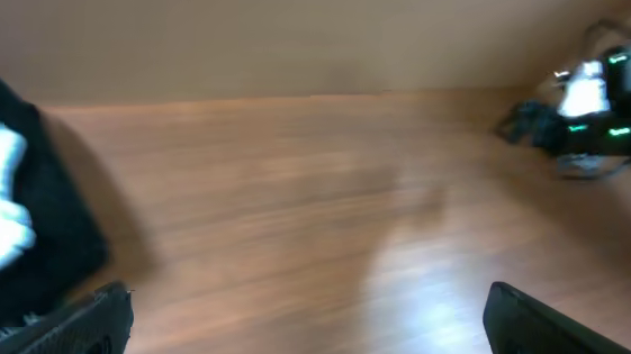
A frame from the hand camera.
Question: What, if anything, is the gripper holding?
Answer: Nothing

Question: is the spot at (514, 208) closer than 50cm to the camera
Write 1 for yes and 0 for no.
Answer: 0

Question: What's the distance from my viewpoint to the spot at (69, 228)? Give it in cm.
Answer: 35.1

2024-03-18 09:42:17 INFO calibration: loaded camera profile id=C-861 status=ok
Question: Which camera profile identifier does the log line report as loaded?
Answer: The log line reports that camera profile C-861 was loaded.

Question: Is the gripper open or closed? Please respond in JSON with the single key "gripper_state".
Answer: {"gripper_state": "open"}

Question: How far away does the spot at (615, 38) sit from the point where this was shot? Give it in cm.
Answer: 83.3

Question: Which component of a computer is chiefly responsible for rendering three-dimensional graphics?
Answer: The graphics processing unit

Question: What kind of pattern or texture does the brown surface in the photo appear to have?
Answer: A wood grain pattern

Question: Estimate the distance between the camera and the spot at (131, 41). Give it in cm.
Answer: 48.6

